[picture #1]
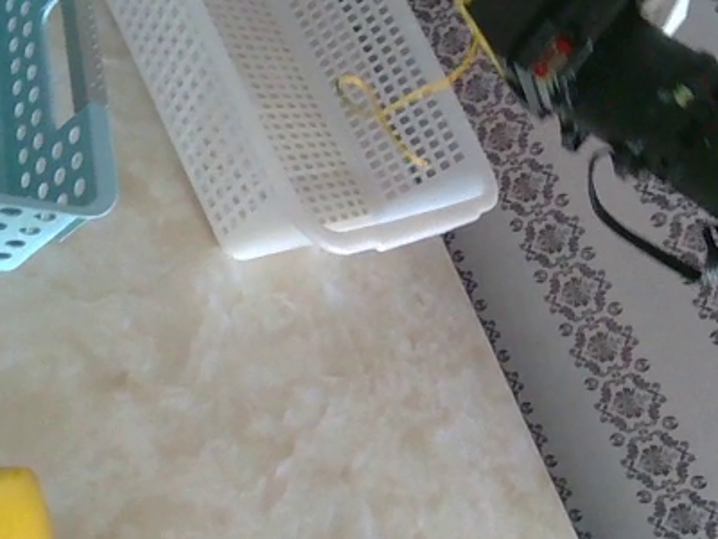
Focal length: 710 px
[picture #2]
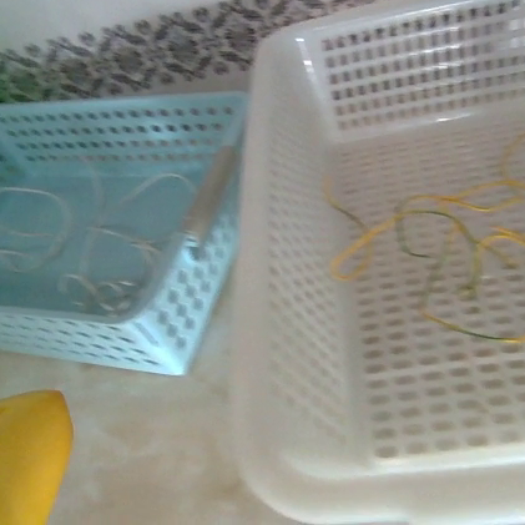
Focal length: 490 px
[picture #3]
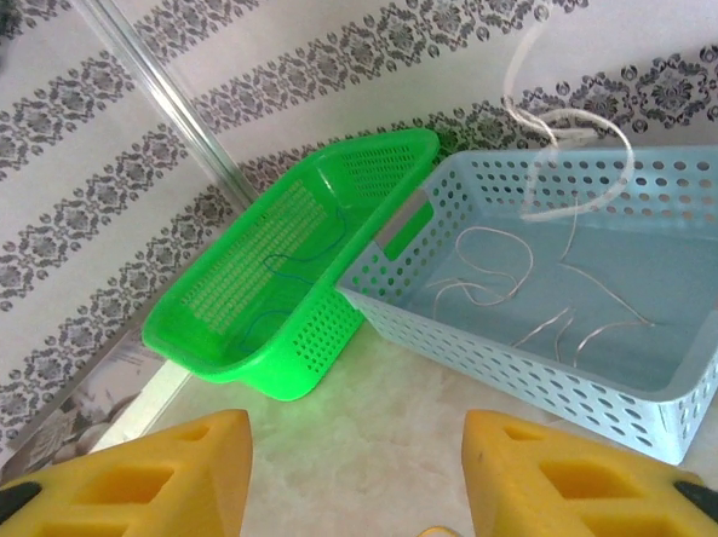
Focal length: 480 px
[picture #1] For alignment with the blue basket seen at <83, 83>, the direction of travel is left.
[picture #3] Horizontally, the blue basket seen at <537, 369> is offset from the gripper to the right.
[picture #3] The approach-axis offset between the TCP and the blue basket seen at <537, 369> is 16.0 cm.
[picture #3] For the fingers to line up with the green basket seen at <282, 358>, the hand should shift 6.4 cm left.
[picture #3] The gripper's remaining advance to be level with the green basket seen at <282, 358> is 27.3 cm.
